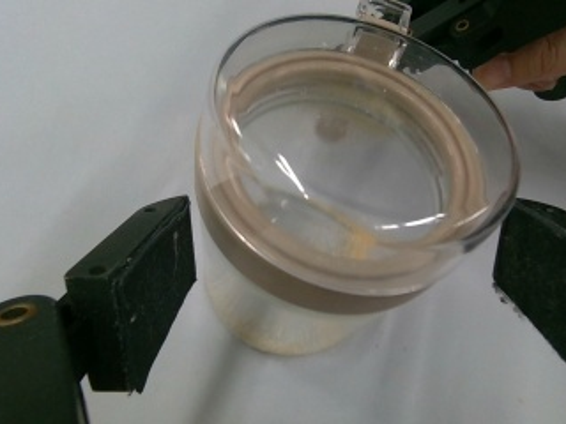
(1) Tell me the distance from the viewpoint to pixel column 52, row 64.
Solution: around 22.1 cm
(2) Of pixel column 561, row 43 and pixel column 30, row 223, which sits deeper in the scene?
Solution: pixel column 30, row 223
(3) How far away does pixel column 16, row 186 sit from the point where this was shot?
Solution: around 18.4 cm
